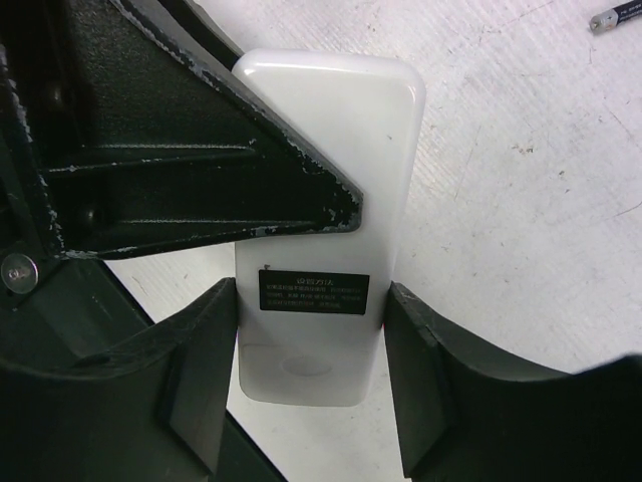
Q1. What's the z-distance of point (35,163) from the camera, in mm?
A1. 84 mm.

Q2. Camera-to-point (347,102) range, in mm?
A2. 107 mm.

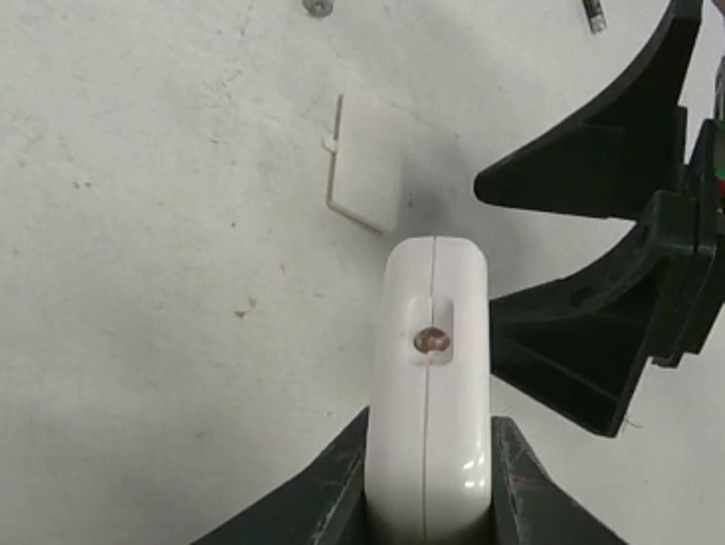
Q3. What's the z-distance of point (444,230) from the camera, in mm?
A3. 347 mm.

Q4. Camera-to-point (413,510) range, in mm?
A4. 97 mm.

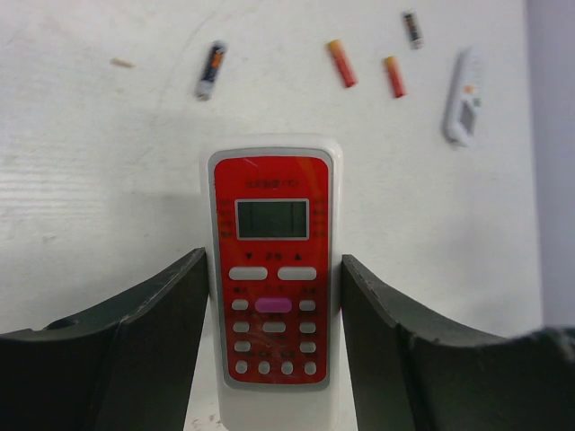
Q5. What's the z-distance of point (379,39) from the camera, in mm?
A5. 368 mm.

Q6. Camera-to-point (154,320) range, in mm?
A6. 91 mm.

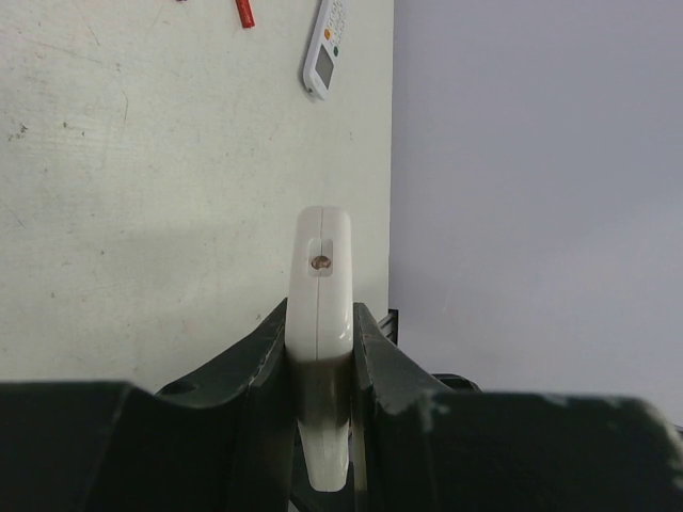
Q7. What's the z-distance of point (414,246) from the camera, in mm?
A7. 815 mm.

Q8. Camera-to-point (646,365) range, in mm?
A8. 680 mm.

